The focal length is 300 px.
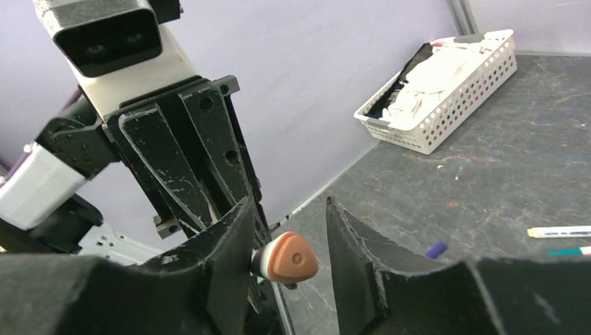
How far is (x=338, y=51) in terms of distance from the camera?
2.281ft

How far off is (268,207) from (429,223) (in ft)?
1.40

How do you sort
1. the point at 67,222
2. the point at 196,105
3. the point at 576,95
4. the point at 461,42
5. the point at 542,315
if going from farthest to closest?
the point at 461,42 → the point at 576,95 → the point at 67,222 → the point at 196,105 → the point at 542,315

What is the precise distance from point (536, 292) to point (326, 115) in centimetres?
73.3

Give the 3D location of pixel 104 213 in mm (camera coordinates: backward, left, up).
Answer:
(-671, 426, -102)

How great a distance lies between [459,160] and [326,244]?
292 mm

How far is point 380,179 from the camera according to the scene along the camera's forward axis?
2.091ft

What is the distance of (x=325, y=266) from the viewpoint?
0.56m

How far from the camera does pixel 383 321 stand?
63 mm

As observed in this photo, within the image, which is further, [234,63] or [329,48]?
[329,48]

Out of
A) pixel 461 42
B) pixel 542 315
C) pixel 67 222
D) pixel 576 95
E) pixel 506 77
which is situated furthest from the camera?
pixel 461 42

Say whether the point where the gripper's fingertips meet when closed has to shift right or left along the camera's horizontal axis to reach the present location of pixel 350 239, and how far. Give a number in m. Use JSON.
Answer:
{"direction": "right", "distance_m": 0.019}

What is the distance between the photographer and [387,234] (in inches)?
20.56

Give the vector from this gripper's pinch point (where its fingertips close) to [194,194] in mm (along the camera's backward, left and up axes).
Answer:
(-13, 52, 3)

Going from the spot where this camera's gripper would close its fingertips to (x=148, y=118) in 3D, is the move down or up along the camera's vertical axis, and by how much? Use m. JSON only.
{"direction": "up", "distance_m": 0.042}

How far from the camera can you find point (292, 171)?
2.554ft

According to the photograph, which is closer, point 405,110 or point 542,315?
point 542,315

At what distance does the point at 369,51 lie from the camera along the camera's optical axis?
71.6cm

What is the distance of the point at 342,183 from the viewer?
706 mm

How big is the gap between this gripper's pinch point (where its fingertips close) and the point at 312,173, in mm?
650

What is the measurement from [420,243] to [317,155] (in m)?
0.37

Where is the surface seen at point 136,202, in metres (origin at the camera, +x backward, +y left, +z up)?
(-0.687, 0.361, -0.078)

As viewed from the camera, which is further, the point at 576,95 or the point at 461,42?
the point at 461,42

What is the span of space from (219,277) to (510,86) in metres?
0.71

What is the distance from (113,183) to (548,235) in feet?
2.51

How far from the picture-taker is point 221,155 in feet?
0.55

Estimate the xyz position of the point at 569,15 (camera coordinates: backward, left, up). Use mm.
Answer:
(-541, -497, 277)
